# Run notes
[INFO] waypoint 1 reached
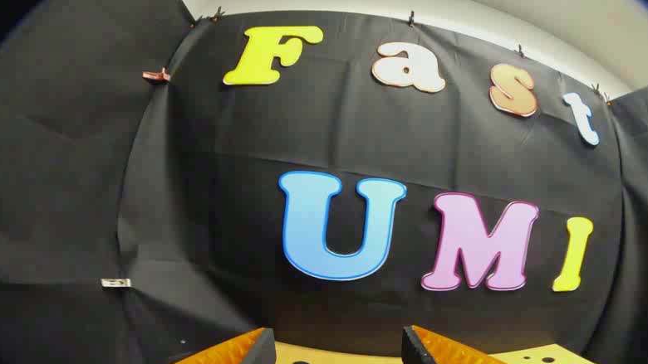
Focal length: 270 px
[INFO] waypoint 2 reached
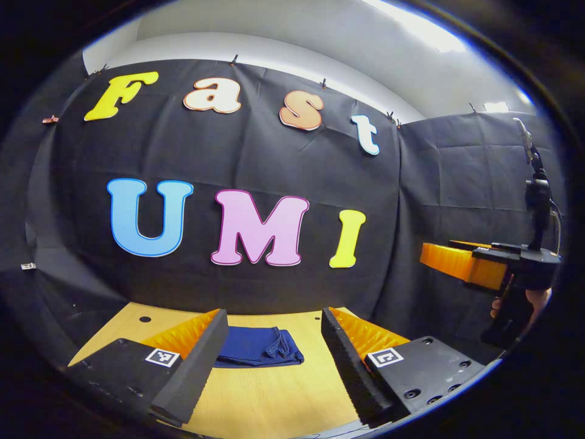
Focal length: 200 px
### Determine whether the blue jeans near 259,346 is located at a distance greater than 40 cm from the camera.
yes

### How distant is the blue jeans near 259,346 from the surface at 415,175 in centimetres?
136.5 cm

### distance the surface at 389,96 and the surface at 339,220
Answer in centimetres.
127.1 cm

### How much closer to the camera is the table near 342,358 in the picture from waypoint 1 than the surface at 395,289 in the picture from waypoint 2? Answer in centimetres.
35.8 cm

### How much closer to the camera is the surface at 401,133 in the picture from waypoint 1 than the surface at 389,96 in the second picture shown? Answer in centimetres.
35.6 cm

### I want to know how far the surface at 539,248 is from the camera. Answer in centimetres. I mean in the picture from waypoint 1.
65.4 cm

